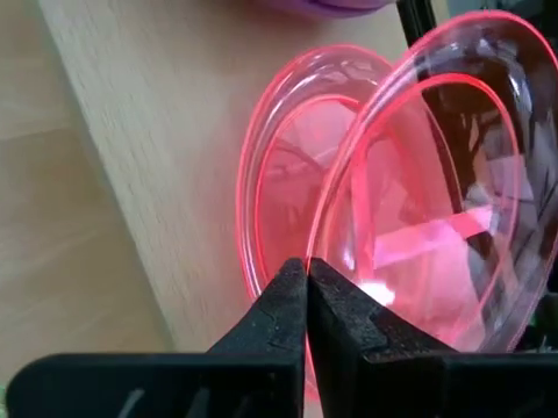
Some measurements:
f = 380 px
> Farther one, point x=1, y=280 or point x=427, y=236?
That would be point x=1, y=280.
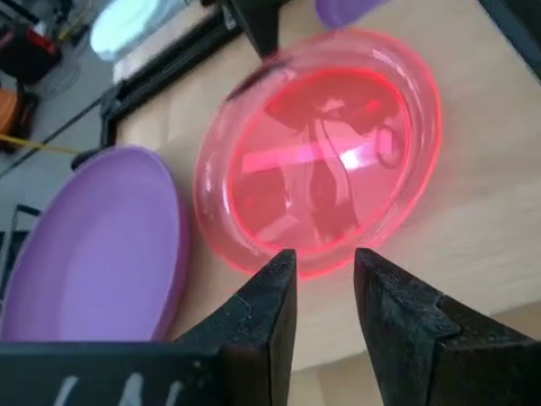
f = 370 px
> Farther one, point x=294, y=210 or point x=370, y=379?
That would be point x=370, y=379.
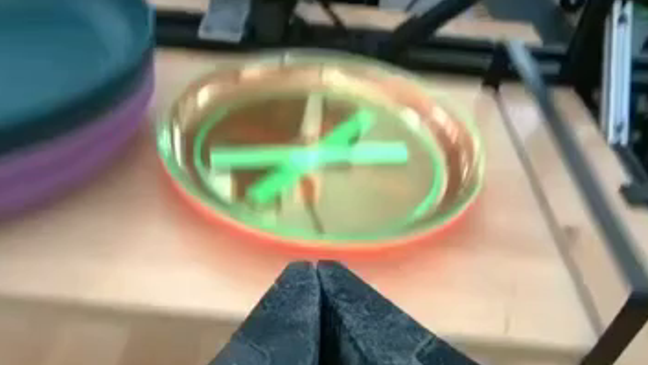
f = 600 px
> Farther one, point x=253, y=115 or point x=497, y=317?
That would be point x=253, y=115.
